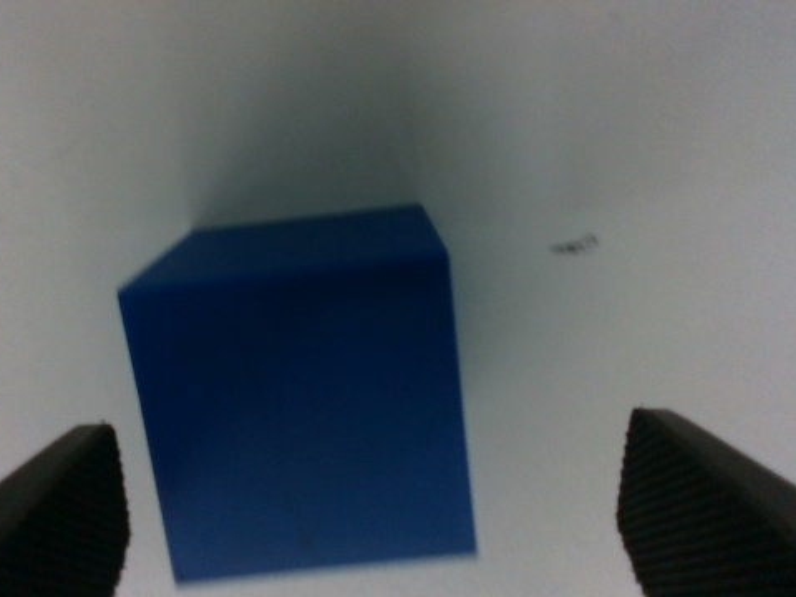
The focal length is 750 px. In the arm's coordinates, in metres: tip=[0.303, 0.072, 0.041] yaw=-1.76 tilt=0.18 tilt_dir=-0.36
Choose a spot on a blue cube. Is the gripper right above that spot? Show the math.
Blue cube: at (299, 398)
Going straight down, the gripper lands at: (378, 483)
Gap right in the picture ~ -0.013 m
Gap up in the picture ~ 0.015 m
Picture right, in the arm's axes = (cos(yaw), sin(yaw)) = (cos(-1.76), sin(-1.76)) = (-0.188, -0.982)
Picture up, in the arm's axes = (-sin(yaw), cos(yaw)) = (0.982, -0.188)
Move = gap right * picture right + gap up * picture up = -0.013 * (-0.188, -0.982) + 0.015 * (0.982, -0.188) = (0.017, 0.010) m
Goal = tip + move = (0.303, 0.072) + (0.017, 0.010) = (0.320, 0.082) m
Length of the move = sqrt(0.017**2 + 0.010**2) = 0.01972 m
Lined up (within 0.02 m)? 0.01972 < 0.02, so yes
